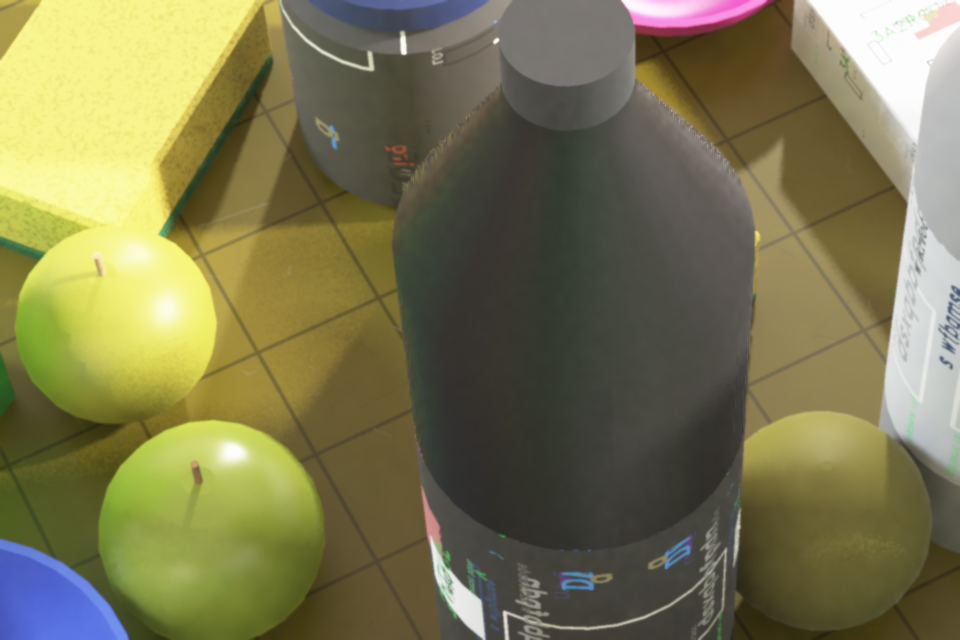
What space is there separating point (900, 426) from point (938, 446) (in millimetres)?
19

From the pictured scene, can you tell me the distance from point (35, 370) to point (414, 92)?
5.92 inches

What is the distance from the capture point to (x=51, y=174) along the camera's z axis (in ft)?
3.143

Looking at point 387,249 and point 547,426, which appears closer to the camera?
point 547,426

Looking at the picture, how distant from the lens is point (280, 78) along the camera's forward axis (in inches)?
40.30

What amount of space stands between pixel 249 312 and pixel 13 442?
9.0 cm

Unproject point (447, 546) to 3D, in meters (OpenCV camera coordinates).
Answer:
(-0.009, 0.061, 0.776)

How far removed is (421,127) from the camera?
94.5cm

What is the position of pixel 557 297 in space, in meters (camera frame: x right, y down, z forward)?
(0.018, -0.005, 0.661)

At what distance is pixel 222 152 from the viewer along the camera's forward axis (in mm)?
1007

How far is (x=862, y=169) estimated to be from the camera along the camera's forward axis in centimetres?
99.0

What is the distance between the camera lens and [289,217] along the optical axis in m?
0.990

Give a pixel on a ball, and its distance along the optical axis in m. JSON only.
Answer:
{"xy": [829, 521], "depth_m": 0.844}

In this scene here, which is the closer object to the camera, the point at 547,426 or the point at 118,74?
the point at 547,426

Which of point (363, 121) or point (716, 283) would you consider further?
point (363, 121)

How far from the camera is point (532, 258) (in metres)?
0.658

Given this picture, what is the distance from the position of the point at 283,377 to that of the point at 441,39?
0.418 feet

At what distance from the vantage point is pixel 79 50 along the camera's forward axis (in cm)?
98.6
